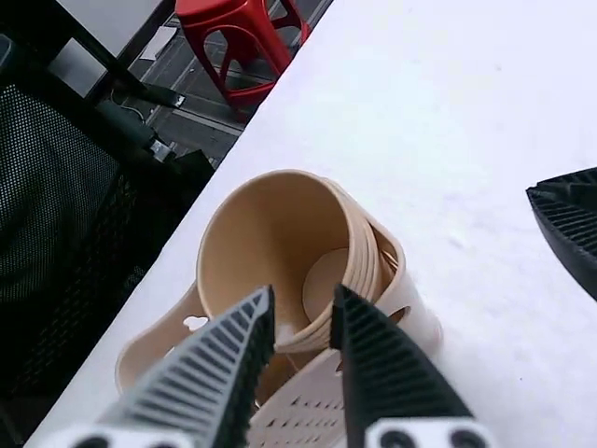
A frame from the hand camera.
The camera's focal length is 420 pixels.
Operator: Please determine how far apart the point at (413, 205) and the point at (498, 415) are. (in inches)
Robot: 6.0 inches
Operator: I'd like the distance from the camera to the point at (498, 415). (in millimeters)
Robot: 264 millimeters
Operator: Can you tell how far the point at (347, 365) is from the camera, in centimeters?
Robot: 9.6 centimeters
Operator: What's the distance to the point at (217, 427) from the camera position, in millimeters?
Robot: 79 millimeters
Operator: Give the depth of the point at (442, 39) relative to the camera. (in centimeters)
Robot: 37.7 centimeters
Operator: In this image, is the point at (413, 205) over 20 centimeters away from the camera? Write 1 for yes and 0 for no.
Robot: 1
